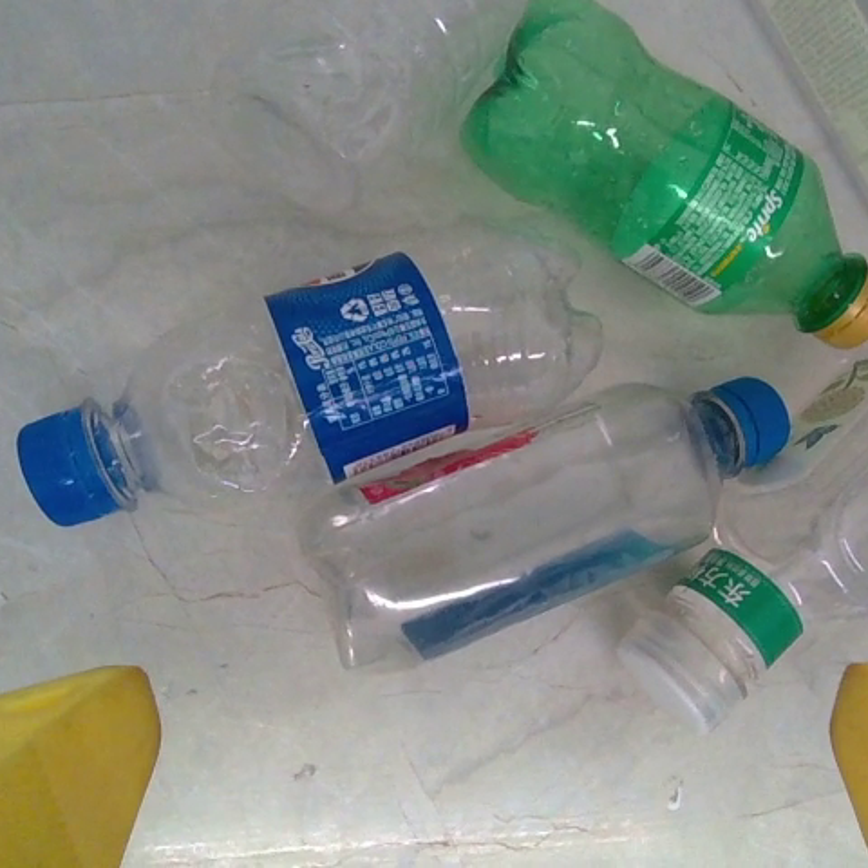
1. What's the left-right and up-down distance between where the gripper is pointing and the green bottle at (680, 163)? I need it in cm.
right by 5.7 cm, up by 5.3 cm
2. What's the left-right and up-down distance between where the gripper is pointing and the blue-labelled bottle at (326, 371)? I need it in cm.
left by 4.1 cm, up by 0.9 cm
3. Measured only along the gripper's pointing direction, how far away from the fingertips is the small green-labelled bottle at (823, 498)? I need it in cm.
approximately 12.9 cm
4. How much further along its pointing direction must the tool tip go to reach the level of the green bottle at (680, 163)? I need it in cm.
approximately 15.8 cm
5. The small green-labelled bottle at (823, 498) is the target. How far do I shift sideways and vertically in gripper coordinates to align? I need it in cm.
right by 10.8 cm, down by 4.6 cm
